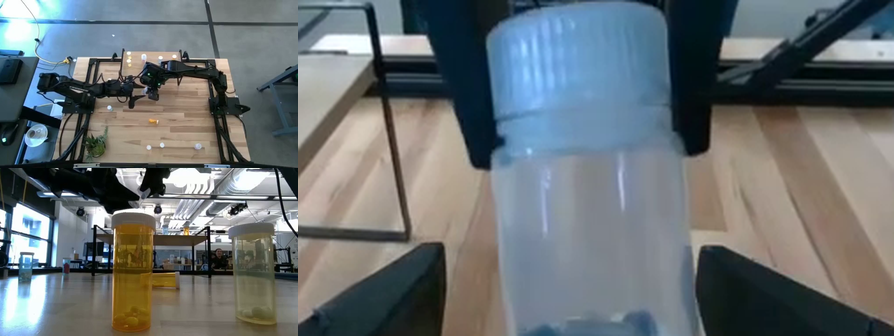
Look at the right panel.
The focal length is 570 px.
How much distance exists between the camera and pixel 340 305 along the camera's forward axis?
7.3 centimetres

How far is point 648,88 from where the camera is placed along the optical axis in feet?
0.32

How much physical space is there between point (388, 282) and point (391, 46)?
0.69 m

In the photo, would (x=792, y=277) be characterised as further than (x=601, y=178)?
Yes

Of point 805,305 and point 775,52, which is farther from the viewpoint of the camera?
point 775,52

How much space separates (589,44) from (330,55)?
0.30 metres

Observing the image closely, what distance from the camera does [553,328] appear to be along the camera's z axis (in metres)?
0.10

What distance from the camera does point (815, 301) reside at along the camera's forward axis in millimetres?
85

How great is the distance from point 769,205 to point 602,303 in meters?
0.40

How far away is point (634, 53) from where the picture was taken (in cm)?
9.6

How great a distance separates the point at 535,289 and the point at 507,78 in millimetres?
37

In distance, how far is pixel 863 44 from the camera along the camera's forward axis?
0.74 m

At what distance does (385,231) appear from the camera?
422 millimetres

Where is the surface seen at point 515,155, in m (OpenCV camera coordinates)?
(-0.014, -0.002, 0.098)

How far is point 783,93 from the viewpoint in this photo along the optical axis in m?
0.60

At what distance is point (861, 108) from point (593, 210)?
58.4 centimetres

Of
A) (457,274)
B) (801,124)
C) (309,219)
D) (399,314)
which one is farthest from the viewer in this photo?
(801,124)

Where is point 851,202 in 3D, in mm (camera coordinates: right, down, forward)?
(200, 28, 475)

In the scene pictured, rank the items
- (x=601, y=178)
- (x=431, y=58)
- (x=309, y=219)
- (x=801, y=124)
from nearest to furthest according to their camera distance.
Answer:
1. (x=601, y=178)
2. (x=309, y=219)
3. (x=801, y=124)
4. (x=431, y=58)

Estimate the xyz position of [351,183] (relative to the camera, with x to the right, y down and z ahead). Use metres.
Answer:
(-0.212, 0.014, 0.472)

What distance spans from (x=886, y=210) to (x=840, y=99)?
173 mm

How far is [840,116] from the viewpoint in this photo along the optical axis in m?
0.59

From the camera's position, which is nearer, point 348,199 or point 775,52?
point 348,199
